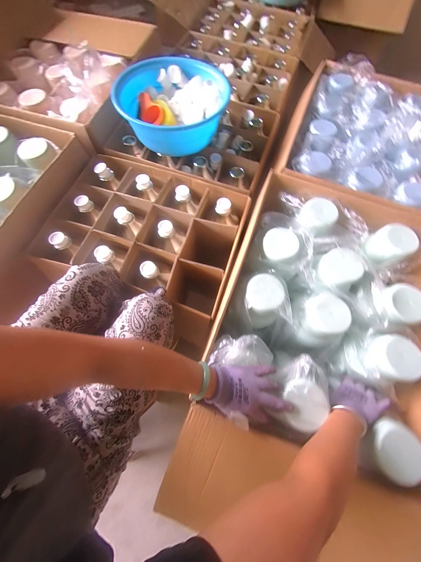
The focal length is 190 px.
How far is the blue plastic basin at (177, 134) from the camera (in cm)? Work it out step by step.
Edge pixels: (110, 97), (230, 97)
True span: about 42.1 cm
Span in the image = 230 - 110 = 120 px
Distance = focal length * true span / span in the image = 190 * 42.1 / 120 = 66.7 cm
